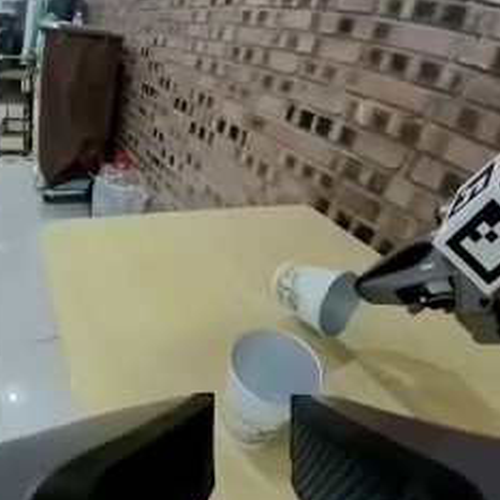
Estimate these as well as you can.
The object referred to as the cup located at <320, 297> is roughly 10 centimetres long.
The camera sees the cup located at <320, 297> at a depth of 35 centimetres.
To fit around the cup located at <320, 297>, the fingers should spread 7 centimetres.
